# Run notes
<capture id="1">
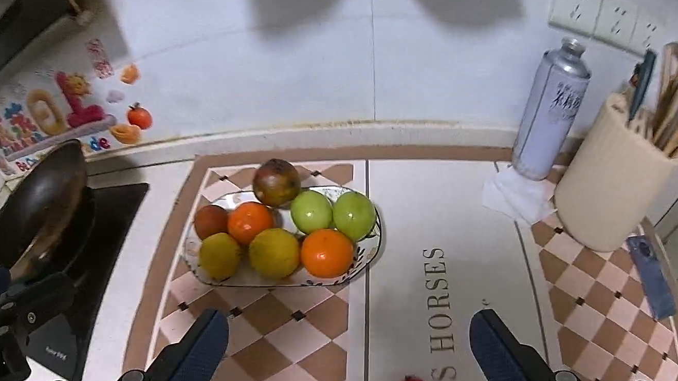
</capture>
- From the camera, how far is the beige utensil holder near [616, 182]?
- The depth is 30.4 centimeters.
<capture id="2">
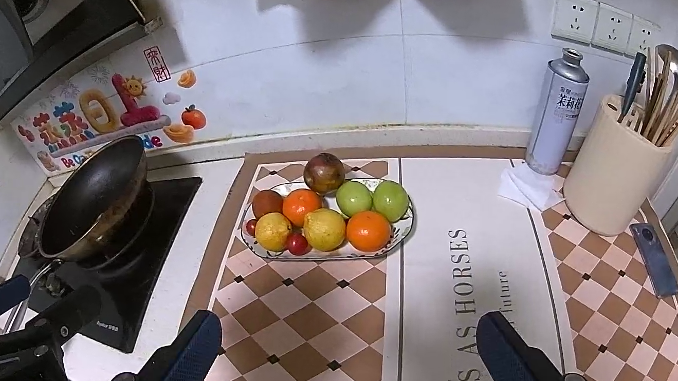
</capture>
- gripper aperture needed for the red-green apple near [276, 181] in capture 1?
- 6.4 centimeters, roughly.
